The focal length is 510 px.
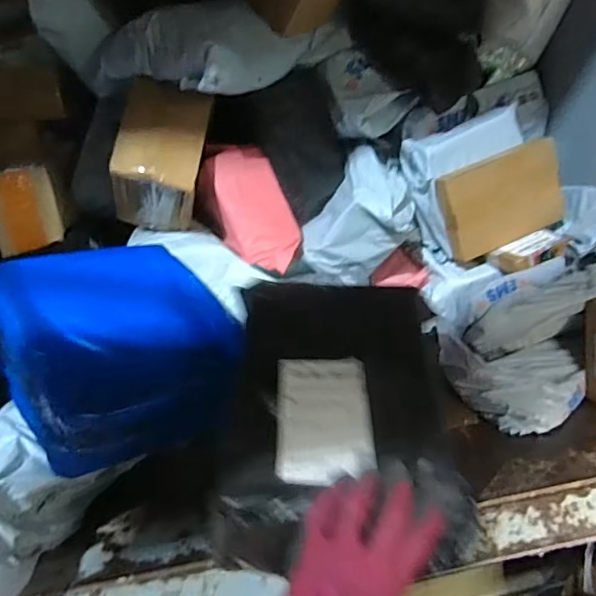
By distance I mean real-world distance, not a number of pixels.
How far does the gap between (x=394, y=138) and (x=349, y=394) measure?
579mm

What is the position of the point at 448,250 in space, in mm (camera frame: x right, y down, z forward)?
(257, -82, 877)

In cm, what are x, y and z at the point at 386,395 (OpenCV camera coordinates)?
(8.1, 8.9, 46.8)

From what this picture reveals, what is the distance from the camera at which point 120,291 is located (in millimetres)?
684

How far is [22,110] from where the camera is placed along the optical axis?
0.900 metres

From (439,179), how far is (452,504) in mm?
548

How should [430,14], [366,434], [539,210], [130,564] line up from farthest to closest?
1. [539,210]
2. [430,14]
3. [130,564]
4. [366,434]

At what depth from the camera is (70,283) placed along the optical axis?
658mm

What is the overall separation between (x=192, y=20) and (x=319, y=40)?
9.10 inches

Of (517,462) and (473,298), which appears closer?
(517,462)

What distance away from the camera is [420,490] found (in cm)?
38.4

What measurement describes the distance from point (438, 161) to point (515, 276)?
221 mm

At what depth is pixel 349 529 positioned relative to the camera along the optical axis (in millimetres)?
362

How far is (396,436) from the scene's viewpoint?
17.13 inches

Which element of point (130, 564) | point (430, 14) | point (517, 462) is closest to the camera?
point (130, 564)

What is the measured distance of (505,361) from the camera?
79.7 centimetres

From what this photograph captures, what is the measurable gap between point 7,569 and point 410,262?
738 mm

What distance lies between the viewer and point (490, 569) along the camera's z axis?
1086 millimetres

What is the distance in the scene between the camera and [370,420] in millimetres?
449

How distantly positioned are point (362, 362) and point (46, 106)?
77.2cm

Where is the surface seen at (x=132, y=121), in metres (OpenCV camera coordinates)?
(-0.242, -0.259, 0.750)

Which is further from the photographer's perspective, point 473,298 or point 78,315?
point 473,298

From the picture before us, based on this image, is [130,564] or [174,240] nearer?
[130,564]
